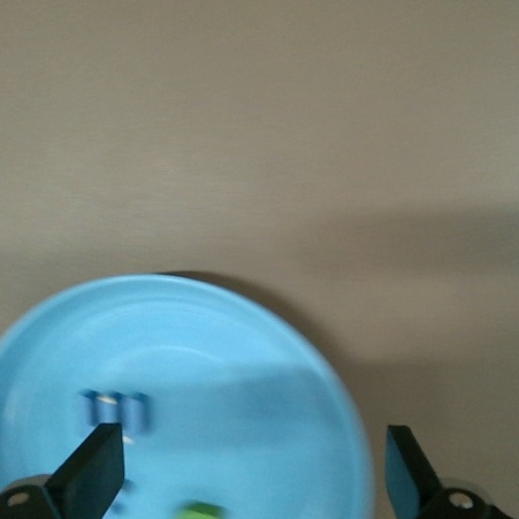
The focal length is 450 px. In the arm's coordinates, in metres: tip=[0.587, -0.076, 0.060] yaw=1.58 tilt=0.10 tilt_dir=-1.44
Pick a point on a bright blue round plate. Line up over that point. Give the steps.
Bright blue round plate: at (257, 381)
Spot straight below the gripper: (273, 393)
Offset right in the picture ≈ -0.008 m
Offset up in the picture ≈ 0.006 m
Picture right, in the arm's axes = (cos(yaw), sin(yaw)) = (cos(1.58), sin(1.58)) = (-0.009, 1.000)
Picture up, in the arm's axes = (-sin(yaw), cos(yaw)) = (-1.000, -0.009)
Move = offset right × picture right + offset up × picture up = -0.008 × (-0.009, 1.000) + 0.006 × (-1.000, -0.009) = (-0.006, -0.008) m
Goal = tip + move = (0.587, -0.076) + (-0.006, -0.008) = (0.581, -0.084) m
Length of the move = √((-0.006)² + (-0.008)²) = 0.010 m
Already lined up (within 0.02 m)? 0.010 < 0.02, so yes
